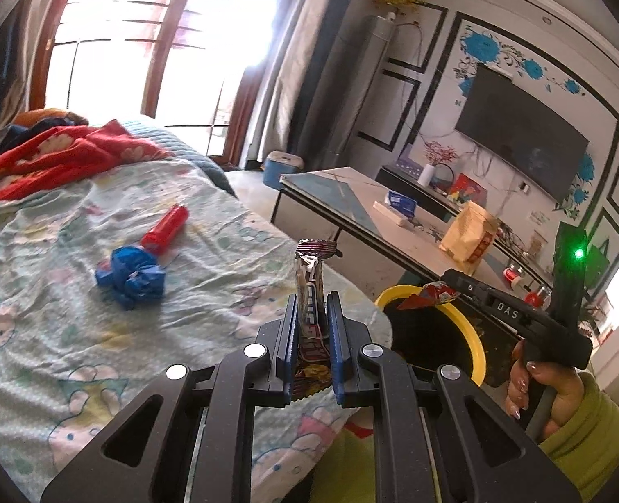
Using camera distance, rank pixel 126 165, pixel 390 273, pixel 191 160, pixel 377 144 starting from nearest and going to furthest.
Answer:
pixel 126 165 < pixel 191 160 < pixel 390 273 < pixel 377 144

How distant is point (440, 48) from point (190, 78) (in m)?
2.26

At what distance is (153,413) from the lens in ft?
0.17

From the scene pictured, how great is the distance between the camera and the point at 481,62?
1417 millimetres

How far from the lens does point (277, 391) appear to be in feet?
0.22

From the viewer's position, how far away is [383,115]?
2206 mm

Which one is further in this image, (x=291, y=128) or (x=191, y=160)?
(x=291, y=128)

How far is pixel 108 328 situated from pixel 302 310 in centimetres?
20.9

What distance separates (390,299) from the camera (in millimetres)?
474

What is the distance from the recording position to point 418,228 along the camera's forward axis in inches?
42.16

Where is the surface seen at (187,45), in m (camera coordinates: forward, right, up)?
(1.123, -0.828, 1.376)

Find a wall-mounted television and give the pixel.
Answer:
[520,130]

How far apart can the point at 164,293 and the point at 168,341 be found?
0.06m

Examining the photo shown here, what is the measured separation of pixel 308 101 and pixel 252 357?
229.3 centimetres

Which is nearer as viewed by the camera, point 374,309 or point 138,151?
point 374,309

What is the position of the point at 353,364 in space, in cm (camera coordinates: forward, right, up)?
(7.6, 1.4, -3.7)

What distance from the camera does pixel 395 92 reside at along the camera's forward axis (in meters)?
2.04

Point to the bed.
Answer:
(65, 352)

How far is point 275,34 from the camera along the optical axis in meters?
1.44

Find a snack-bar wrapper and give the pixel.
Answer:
[309,278]
